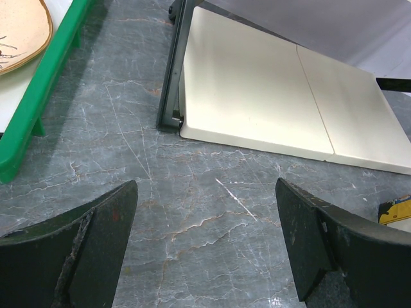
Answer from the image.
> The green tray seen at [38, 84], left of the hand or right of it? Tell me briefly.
My answer: left.
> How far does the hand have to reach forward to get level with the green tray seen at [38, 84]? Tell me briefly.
Approx. 91 mm.
